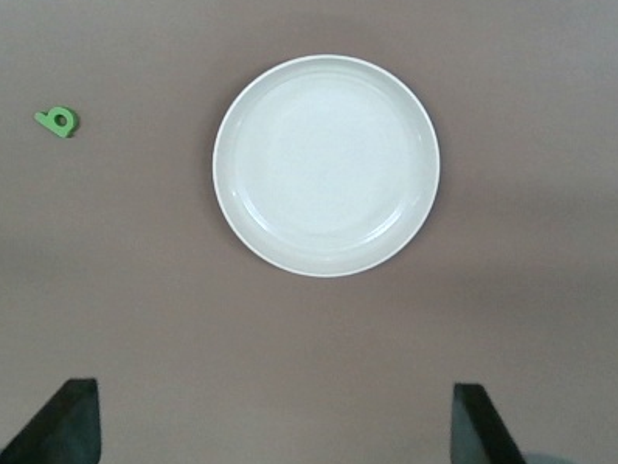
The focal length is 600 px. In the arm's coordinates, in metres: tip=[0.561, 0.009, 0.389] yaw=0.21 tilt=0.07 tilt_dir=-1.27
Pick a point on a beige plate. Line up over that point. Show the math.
Beige plate: at (326, 166)
Spot straight below the gripper: (301, 164)
Offset right in the image ~ 0.022 m
Offset up in the image ~ -0.003 m
Image right, in the arm's axes = (cos(yaw), sin(yaw)) = (cos(0.21), sin(0.21)) = (0.978, 0.208)
Image up, in the arm's axes = (-sin(yaw), cos(yaw)) = (-0.208, 0.978)
Move = offset right * image right + offset up * image up = 0.022 * (0.978, 0.208) + (-0.003) * (-0.208, 0.978) = (0.022, 0.002) m
Target = tip + move = (0.561, 0.009) + (0.022, 0.002) = (0.583, 0.011) m
Length of the move = sqrt(0.022**2 + 0.002**2) = 0.022 m
Already lined up (within 0.02 m)? 0.022 >= 0.02, so no
